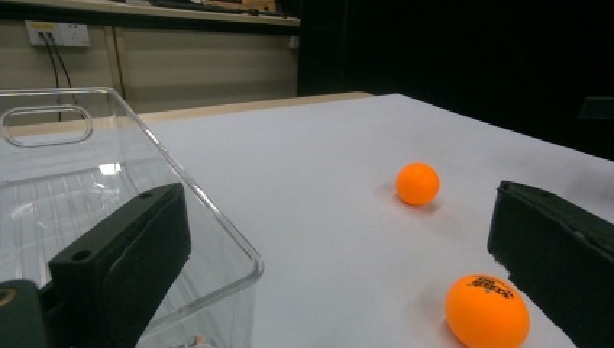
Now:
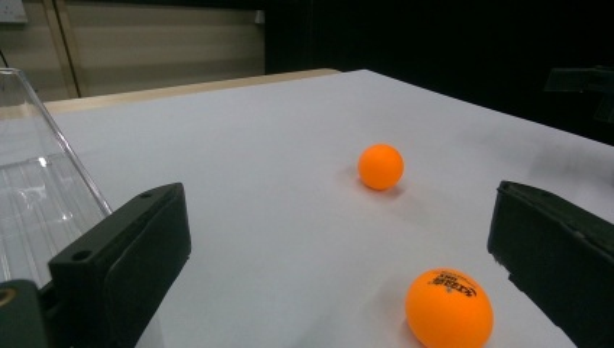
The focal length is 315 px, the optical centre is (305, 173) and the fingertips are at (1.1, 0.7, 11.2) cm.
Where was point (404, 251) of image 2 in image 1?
[441, 261]
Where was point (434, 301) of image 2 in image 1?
[473, 301]
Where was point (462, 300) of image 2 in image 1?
[500, 301]
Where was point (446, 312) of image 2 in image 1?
[485, 311]
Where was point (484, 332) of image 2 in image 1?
[521, 332]
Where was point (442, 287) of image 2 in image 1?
[481, 289]
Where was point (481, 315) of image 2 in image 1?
[518, 315]
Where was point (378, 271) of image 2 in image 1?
[417, 277]
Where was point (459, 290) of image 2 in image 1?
[497, 292]
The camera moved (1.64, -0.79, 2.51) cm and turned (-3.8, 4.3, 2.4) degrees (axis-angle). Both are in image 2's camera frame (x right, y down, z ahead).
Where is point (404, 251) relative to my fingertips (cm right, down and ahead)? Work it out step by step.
Same point in image 1: (441, 261)
Lens distortion: small
With the camera's turn undone = (441, 261) rotated by (3.8, -4.3, -2.4) degrees = (415, 232)
Shift in y = 232 - 251 = -19 px
Pixels from centre = 232 - 173 = 59 px
Depth = (focal length * move down - pixels from centre * move ahead) / shift = (315 * (-0.79) - 59 * 2.51) / (-19) = (-248.85 - 148.09) / (-19) = -396.94 / (-19) = 20.9 cm
Right of the camera = (x - centre x) * depth / focal length = (404 - 305) * 20.9 / 315 = 6.6 cm
Down from the camera = (y - centre y) * depth / focal length = (251 - 173) * 20.9 / 315 = 5.2 cm
From the fingertips = (right, down, depth) - fingertips = (6.6, 5.2, 20.9) - (1.1, 0.7, 11.2) = (5.5, 4.5, 9.7) cm
If I closed now, would that point be between the fingertips? no
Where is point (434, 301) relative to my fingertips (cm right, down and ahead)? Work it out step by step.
Same point in image 1: (473, 301)
Lens distortion: small
With the camera's turn undone = (473, 301) rotated by (3.8, -4.3, -2.4) degrees = (445, 267)
Shift in y = 267 - 301 = -34 px
Pixels from centre = 267 - 173 = 94 px
Depth = (focal length * move down - pixels from centre * move ahead) / shift = (315 * (-0.79) - 94 * 2.51) / (-34) = (-248.85 - 235.94) / (-34) = -484.79 / (-34) = 14.3 cm
Right of the camera = (x - centre x) * depth / focal length = (434 - 305) * 14.3 / 315 = 5.9 cm
Down from the camera = (y - centre y) * depth / focal length = (301 - 173) * 14.3 / 315 = 5.8 cm
From the fingertips = (right, down, depth) - fingertips = (5.9, 5.8, 14.3) - (1.1, 0.7, 11.2) = (4.8, 5.1, 3.1) cm
If I closed now, would that point be between the fingertips? no
